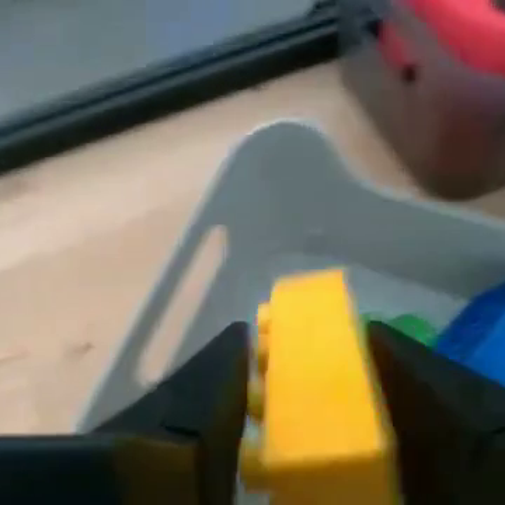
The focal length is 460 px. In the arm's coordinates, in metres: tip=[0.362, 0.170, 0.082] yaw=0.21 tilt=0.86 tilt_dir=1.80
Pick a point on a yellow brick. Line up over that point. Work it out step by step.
Yellow brick: at (317, 379)
Where the gripper would land: (303, 336)
Offset right in the image ≈ 0.001 m
Offset up in the image ≈ -0.016 m
Image right, in the arm's axes = (cos(yaw), sin(yaw)) = (cos(0.21), sin(0.21)) = (0.978, 0.208)
Image up, in the arm's axes = (-sin(yaw), cos(yaw)) = (-0.208, 0.978)
Move = offset right · image right + offset up · image up = 0.001 · (0.978, 0.208) + (-0.016) · (-0.208, 0.978) = (0.004, -0.015) m
Goal = tip + move = (0.362, 0.170) + (0.004, -0.015) = (0.366, 0.155) m
Distance to move = √(0.004² + (-0.015)²) = 0.016 m
Lined up already (within 0.02 m)? 0.016 < 0.02, so yes
